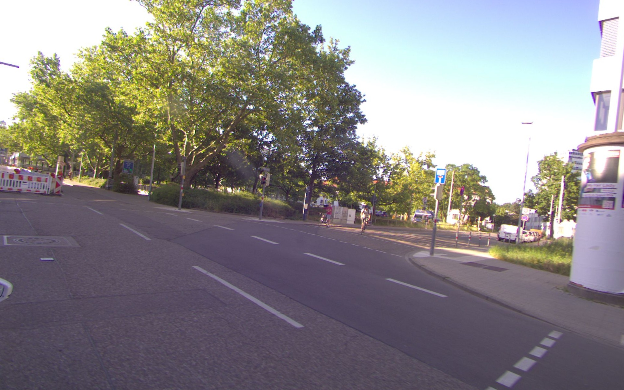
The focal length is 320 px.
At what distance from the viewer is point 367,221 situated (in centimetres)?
1983

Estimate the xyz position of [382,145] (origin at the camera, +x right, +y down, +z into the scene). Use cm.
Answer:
(789, -645, 3693)

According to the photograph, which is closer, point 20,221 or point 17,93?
point 20,221

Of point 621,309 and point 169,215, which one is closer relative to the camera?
point 621,309

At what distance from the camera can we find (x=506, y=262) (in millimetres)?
13659

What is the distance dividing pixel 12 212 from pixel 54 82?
3014 cm

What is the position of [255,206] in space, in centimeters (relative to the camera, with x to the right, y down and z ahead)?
(-426, 22, 2368)

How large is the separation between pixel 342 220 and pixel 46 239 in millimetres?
24156

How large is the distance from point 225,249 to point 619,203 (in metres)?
10.0

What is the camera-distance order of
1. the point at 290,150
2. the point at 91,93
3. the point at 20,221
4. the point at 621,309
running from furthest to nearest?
the point at 91,93 → the point at 290,150 → the point at 20,221 → the point at 621,309

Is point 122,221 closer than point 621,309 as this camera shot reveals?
No

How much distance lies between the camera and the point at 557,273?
1195 cm

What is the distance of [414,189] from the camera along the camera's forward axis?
4277cm

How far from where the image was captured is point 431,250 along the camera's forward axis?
16228 mm

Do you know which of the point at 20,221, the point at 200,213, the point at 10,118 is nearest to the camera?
the point at 20,221

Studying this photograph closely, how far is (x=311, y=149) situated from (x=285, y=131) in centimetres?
601

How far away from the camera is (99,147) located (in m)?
39.7

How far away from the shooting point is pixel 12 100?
6259cm

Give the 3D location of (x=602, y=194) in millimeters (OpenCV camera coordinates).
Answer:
(7378, -216, 8185)

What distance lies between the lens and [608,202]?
808 cm

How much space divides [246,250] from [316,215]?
818 inches

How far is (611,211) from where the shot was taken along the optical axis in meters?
8.01

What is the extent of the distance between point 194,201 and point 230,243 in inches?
589
